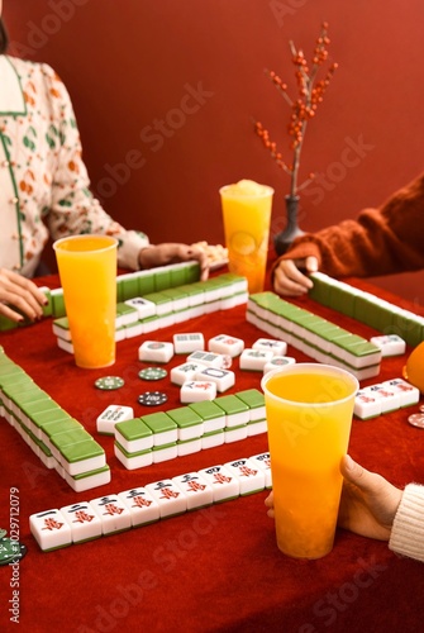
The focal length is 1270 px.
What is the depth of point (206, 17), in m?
2.156
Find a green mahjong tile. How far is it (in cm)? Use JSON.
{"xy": [81, 451], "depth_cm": 116.6}
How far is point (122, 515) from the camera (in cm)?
109.8
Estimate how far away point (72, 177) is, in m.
2.051
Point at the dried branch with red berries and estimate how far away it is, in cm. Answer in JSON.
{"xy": [300, 104], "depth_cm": 178.2}
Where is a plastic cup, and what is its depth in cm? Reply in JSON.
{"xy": [308, 452], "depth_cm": 102.9}
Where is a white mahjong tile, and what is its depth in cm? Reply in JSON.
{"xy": [51, 529], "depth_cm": 107.8}
